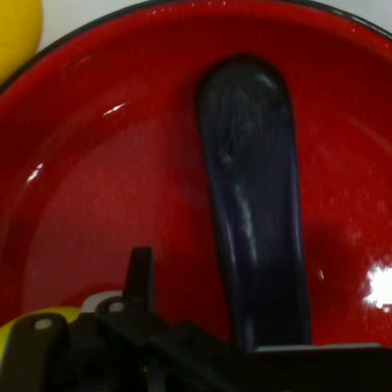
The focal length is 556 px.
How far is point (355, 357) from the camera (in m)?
0.11
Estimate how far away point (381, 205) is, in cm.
23.3
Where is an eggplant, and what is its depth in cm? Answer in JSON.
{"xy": [254, 205], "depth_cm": 21.1}
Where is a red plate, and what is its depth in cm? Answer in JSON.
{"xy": [93, 205], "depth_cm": 23.9}
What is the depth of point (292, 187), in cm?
21.2
